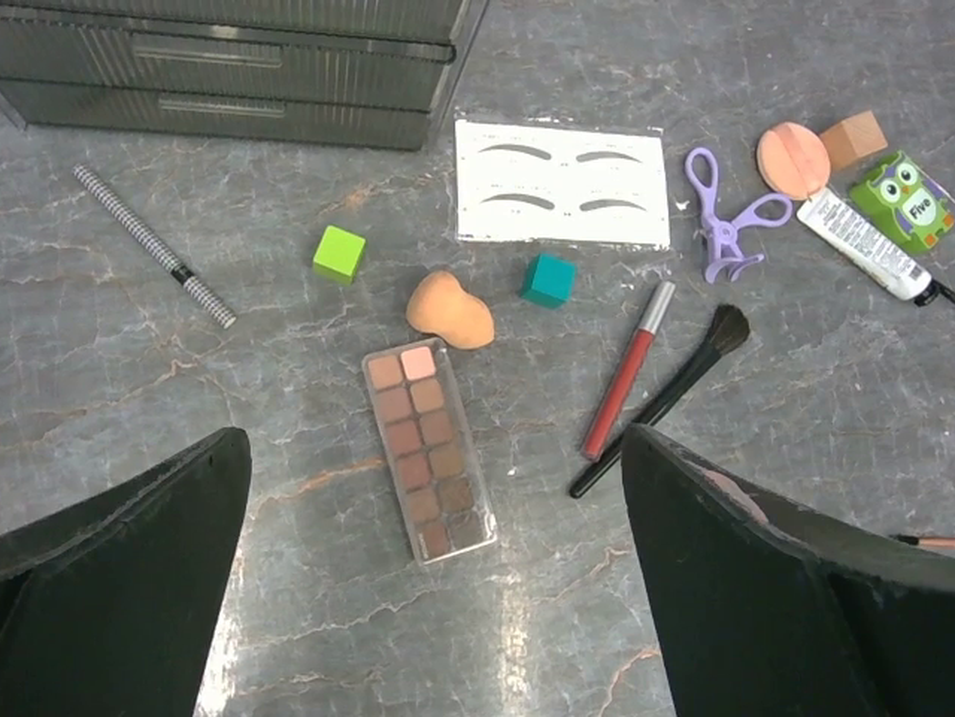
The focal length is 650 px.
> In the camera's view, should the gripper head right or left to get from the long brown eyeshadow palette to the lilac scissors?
Right
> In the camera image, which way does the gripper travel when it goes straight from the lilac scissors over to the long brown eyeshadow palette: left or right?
Left
